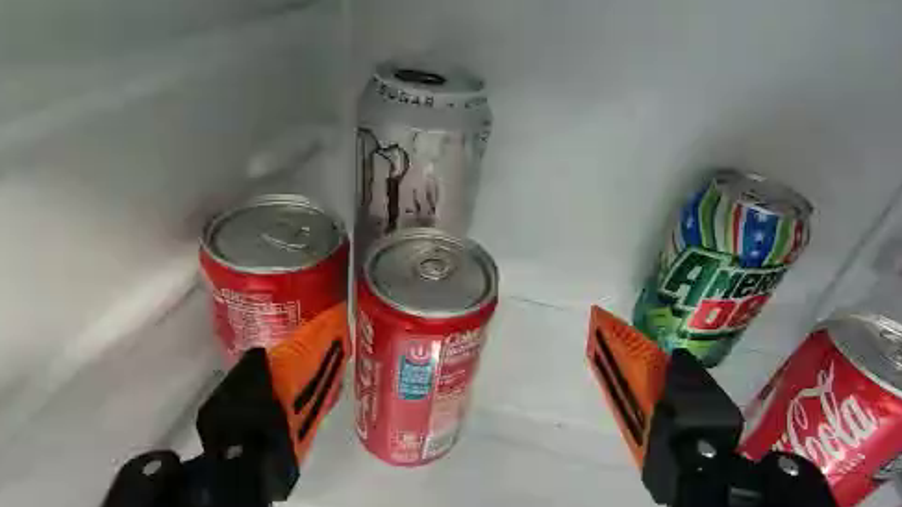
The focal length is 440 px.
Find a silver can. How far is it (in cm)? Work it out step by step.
Pixel: (417, 173)
Edges: (356, 154), (484, 154)
Apparent span = 484 - 356 = 128 px
Actual span ≈ 6.2 cm
Distance from the camera = focal length · actual span / apparent span = 440 · 6.2 / 128 = 21.3 cm
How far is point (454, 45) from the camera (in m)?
0.268
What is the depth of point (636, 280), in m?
0.323
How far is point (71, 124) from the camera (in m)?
0.123
